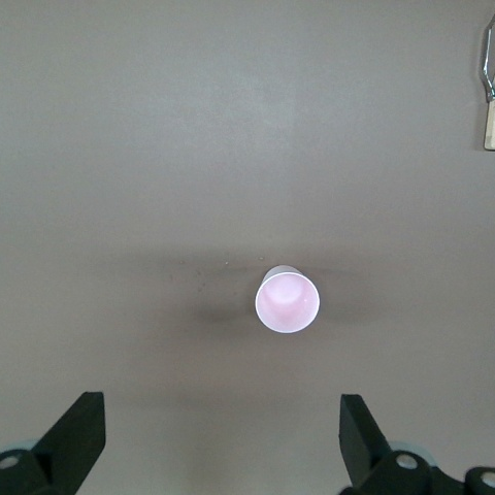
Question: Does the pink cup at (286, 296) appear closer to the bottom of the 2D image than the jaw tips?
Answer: no

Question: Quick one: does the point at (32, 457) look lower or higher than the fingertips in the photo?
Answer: lower

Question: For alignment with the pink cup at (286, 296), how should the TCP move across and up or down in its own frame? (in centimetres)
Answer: 6.0 cm to the right; 3.5 cm down

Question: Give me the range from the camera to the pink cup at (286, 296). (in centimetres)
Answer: 56.0 cm

